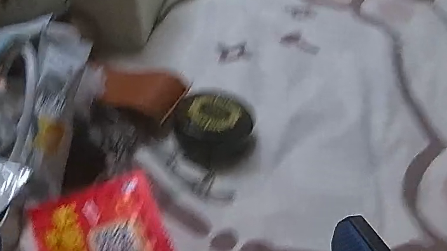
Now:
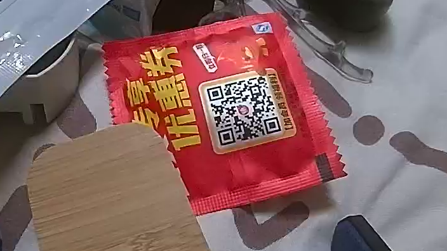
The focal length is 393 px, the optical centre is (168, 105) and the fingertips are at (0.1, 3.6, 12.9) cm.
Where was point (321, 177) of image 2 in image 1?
out of view
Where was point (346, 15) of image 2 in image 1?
[214, 149]
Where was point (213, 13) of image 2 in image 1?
[105, 171]
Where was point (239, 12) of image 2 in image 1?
[123, 168]
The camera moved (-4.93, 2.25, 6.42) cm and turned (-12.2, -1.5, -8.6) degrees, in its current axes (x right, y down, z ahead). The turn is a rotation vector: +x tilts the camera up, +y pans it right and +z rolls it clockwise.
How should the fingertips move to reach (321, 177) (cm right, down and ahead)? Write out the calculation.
Match in image 1: out of view, so can't triangulate
Depth ≈ 10.8 cm
Right of the camera ≈ 4.5 cm
Down from the camera ≈ 2.1 cm
Offset = (right, down, depth) - fingertips = (4.5, 2.1, 10.8) - (0.1, 3.6, 12.9) = (4.4, -1.5, -2.1) cm
Between the fingers? no
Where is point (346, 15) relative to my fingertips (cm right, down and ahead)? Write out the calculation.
Match in image 1: (214, 149)
Lens distortion: too large to triangulate
Depth ≈ 15.8 cm
Right of the camera ≈ 7.9 cm
Down from the camera ≈ -4.0 cm
Offset = (right, down, depth) - fingertips = (7.9, -4.0, 15.8) - (0.1, 3.6, 12.9) = (7.8, -7.6, 2.9) cm
Between the fingers? no
